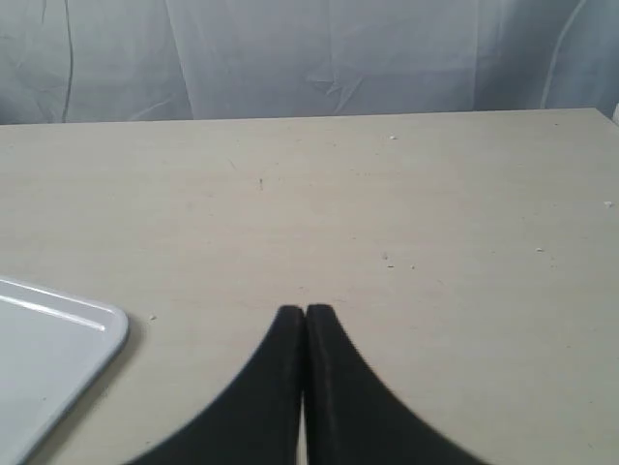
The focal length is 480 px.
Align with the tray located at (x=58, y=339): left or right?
left
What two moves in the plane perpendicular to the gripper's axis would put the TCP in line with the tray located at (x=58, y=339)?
179 mm to the left / 137 mm down
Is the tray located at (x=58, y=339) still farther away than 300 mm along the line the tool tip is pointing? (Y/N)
N
